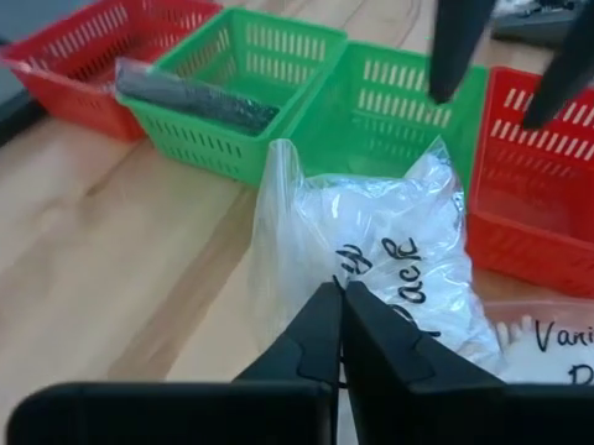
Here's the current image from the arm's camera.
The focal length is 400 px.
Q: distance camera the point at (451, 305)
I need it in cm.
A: 12.0 centimeters.
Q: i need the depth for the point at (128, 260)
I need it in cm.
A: 25.6 centimeters.
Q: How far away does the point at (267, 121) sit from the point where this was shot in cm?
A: 30.6 centimeters.
